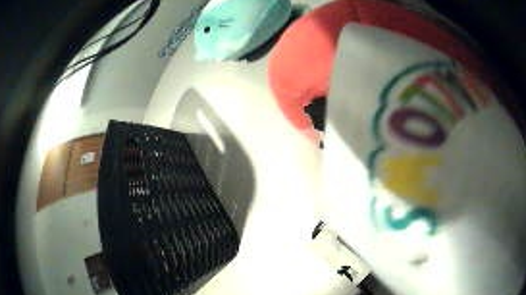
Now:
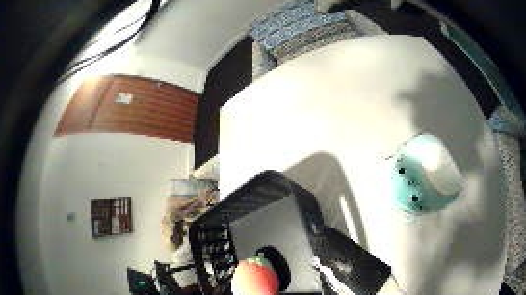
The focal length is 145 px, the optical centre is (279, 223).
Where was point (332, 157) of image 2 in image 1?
[188, 90]
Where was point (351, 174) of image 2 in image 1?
[201, 87]
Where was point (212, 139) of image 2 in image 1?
hidden
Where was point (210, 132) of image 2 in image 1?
hidden
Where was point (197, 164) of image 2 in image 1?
hidden
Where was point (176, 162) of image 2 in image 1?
hidden
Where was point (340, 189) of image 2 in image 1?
[196, 108]
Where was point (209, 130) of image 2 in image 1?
hidden
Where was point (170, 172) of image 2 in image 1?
hidden
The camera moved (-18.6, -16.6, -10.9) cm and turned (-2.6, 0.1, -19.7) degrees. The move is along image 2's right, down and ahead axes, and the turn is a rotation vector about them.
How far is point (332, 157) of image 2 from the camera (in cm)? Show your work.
Match in image 1: (188, 90)
Lens distortion: too large to triangulate
Estimated depth ~ 27.5 cm
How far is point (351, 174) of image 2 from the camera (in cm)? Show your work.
Match in image 1: (201, 87)
Lens distortion: too large to triangulate
Estimated depth ~ 25.8 cm
